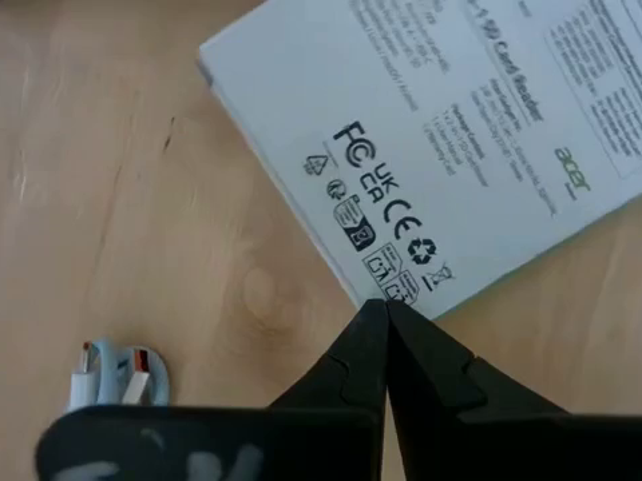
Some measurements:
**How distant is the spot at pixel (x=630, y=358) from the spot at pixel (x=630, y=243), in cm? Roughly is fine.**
~3 cm

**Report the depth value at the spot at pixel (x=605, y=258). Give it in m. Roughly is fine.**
About 0.11 m from the camera.

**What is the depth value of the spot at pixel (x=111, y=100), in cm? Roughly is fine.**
15 cm, roughly.

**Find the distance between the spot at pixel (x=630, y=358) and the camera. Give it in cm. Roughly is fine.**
I'd say 11 cm.

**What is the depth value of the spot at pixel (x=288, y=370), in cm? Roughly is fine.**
I'd say 13 cm.

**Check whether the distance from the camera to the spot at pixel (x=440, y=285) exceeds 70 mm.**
yes

